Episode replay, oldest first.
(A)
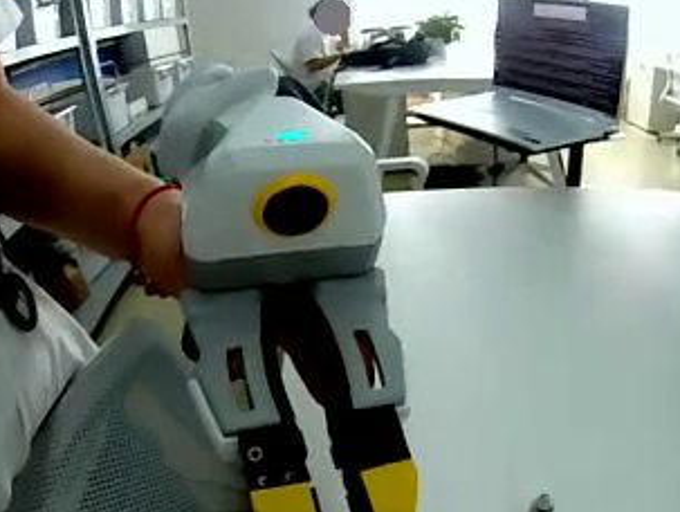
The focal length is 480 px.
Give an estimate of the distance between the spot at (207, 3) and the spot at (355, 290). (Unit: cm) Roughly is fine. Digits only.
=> 438
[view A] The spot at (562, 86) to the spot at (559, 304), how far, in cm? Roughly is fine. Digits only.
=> 56
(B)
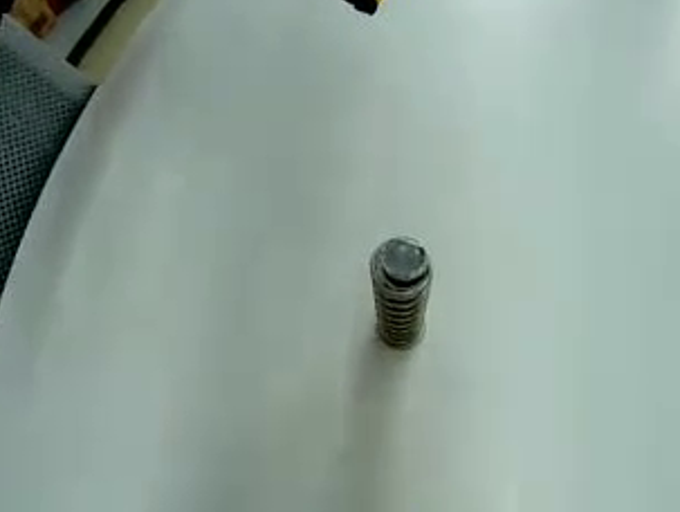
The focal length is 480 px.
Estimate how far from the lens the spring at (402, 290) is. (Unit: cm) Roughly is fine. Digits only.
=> 11
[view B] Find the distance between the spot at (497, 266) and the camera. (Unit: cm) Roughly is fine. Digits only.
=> 17
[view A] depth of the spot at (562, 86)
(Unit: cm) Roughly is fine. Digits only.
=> 84
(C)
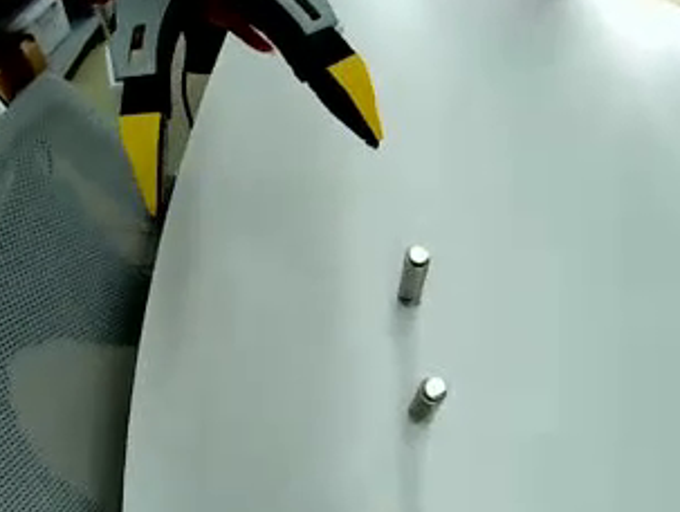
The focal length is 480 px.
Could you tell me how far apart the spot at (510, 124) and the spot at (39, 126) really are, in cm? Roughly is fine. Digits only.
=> 40
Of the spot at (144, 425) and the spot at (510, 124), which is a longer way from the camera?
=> spot at (510, 124)
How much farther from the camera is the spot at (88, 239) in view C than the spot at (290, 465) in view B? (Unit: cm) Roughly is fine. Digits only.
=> 18
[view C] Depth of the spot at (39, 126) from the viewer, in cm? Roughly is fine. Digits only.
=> 29
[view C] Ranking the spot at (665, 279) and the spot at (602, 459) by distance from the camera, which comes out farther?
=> spot at (665, 279)
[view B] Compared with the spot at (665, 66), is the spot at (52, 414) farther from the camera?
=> No
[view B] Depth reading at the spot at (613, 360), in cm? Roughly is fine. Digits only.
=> 15
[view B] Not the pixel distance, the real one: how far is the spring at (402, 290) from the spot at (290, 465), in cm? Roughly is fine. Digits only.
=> 8
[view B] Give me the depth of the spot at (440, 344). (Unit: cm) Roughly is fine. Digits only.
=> 16
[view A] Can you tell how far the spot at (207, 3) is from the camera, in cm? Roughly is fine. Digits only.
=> 373
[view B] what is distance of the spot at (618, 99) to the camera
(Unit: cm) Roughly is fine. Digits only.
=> 21
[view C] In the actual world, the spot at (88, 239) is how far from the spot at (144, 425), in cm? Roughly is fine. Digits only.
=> 15
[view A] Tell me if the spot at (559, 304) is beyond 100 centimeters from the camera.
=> No
